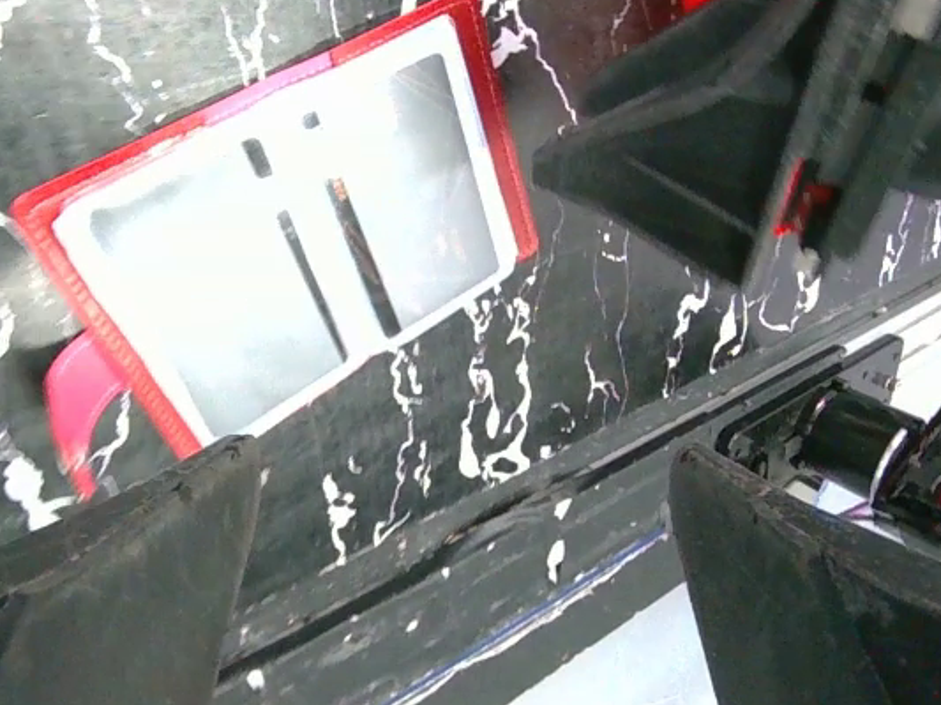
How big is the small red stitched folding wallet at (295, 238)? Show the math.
Physical span ~ 16.9 cm
Edges: (64, 350), (508, 137)
Span in pixels = sqrt((508 - 64)**2 + (350 - 137)**2) = 492 px
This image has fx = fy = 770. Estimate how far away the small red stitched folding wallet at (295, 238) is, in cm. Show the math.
Depth = focal length * physical span / span in pixels = 770 * 16.9 / 492 = 26.4 cm
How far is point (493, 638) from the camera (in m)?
0.40
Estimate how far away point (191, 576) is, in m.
0.12
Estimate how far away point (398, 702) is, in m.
0.37
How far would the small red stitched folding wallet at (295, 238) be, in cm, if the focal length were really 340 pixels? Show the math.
Depth = focal length * physical span / span in pixels = 340 * 16.9 / 492 = 11.7 cm
